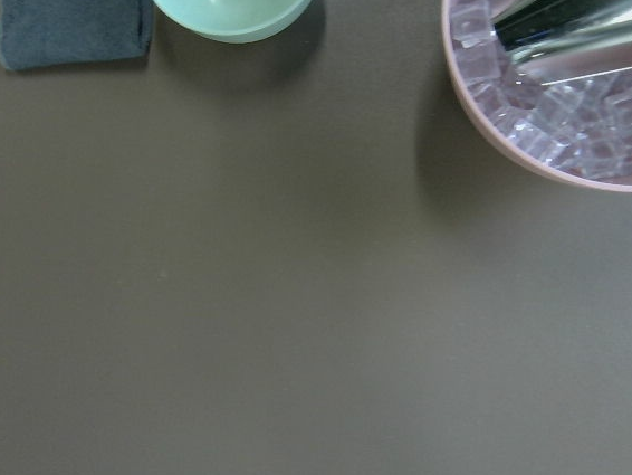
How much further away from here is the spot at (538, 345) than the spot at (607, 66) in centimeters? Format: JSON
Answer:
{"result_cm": 7.0}
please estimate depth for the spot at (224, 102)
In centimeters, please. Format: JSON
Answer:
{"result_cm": 40.1}
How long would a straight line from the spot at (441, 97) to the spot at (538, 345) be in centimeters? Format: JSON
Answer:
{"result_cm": 19.3}
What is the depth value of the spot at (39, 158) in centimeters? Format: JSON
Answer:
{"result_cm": 41.5}
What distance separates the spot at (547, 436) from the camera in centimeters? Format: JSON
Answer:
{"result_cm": 36.5}
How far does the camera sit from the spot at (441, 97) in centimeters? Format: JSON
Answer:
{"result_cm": 38.5}
